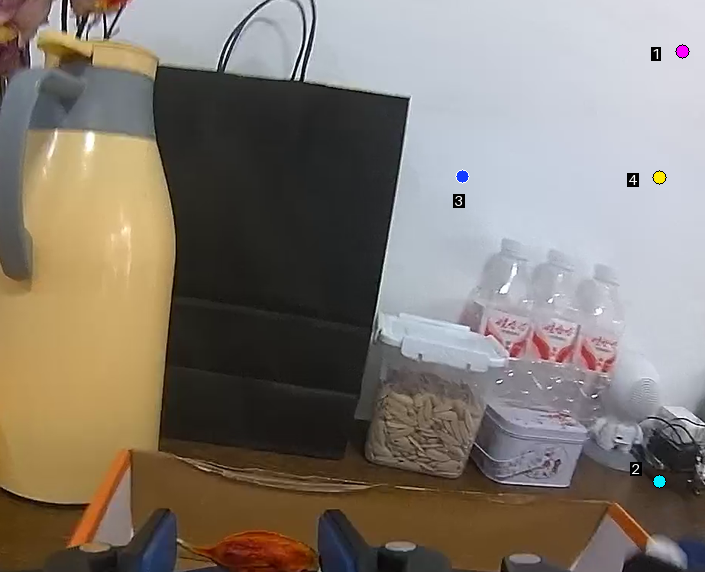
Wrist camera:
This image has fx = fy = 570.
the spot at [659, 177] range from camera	65 cm
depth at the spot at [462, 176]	61 cm
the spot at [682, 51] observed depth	63 cm
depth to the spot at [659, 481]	60 cm
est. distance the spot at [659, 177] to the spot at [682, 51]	19 cm
